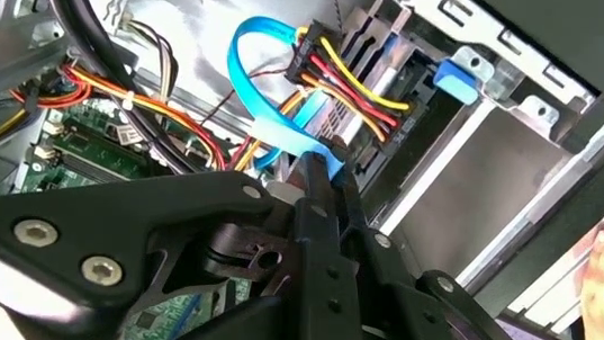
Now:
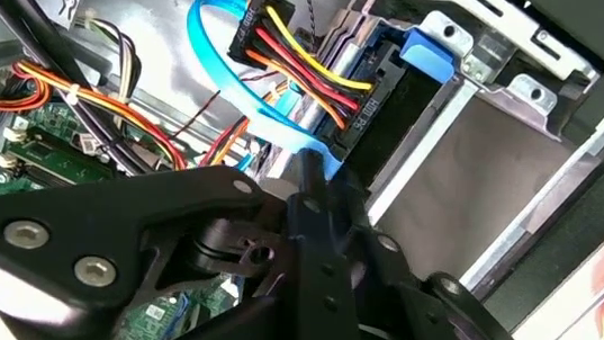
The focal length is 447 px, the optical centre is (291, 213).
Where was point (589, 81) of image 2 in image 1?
[586, 103]
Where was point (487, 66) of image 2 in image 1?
[502, 86]
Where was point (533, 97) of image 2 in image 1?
[540, 113]
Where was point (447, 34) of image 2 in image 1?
[473, 64]
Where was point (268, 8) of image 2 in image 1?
[321, 39]
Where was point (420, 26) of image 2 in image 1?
[451, 58]
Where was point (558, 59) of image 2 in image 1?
[562, 87]
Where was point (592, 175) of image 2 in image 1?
[584, 177]
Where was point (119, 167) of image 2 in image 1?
[152, 156]
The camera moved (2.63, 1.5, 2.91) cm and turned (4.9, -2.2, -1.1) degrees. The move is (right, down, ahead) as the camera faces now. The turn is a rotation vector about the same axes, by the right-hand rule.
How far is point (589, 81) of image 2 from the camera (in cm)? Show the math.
Same point in image 1: (586, 103)
Lens distortion: small
Corrected for the turn = (586, 103) rotated by (-4.9, 2.2, 1.1) degrees = (608, 146)
Shift in y = 146 - 81 = 65 px
Pixels from centre = 146 - 213 = -67 px
Depth = (focal length × move down - pixels from centre × move ahead) / shift = (447 × 1.5 - (-67) × 2.91) / 65 = (670.5 - (-194.97)) / 65 = 865.47 / 65 = 13.3 cm
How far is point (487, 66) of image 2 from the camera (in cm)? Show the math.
Same point in image 1: (502, 86)
Lens distortion: small
Corrected for the turn = (502, 86) rotated by (-4.9, 2.2, 1.1) degrees = (521, 129)
Shift in y = 129 - 66 = 63 px
Pixels from centre = 129 - 213 = -84 px
Depth = (focal length × move down - pixels from centre × move ahead) / shift = (447 × 1.5 - (-84) × 2.91) / 63 = (670.5 - (-244.44)) / 63 = 914.94 / 63 = 14.5 cm
